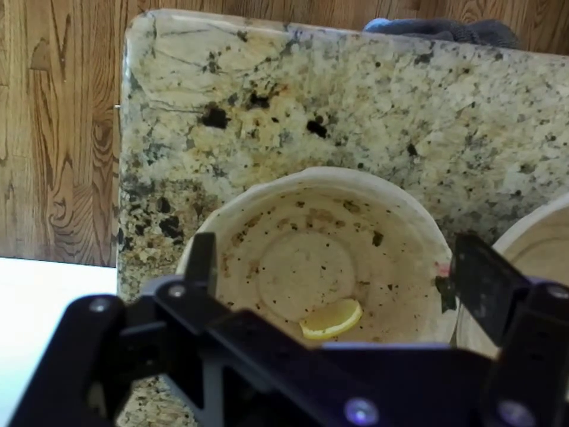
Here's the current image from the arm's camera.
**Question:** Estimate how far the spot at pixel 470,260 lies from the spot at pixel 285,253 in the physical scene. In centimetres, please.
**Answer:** 22.0

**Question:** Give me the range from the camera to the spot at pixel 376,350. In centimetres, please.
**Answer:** 9.8

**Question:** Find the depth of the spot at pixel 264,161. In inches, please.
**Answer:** 13.4

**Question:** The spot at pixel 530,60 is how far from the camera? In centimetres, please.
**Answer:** 33.9

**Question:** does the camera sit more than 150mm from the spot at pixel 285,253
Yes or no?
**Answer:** yes

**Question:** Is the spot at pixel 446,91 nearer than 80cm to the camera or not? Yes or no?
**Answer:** yes

